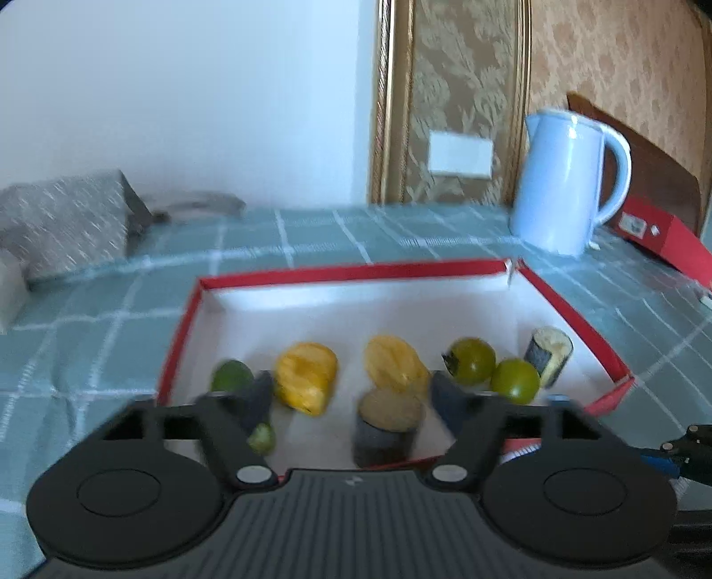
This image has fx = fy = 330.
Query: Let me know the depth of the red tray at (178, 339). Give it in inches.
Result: 8.2in.
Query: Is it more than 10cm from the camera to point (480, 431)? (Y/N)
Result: N.
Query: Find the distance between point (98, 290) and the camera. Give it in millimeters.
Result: 304mm.
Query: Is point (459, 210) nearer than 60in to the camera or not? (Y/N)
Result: Y.
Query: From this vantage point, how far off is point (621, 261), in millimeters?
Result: 478mm.
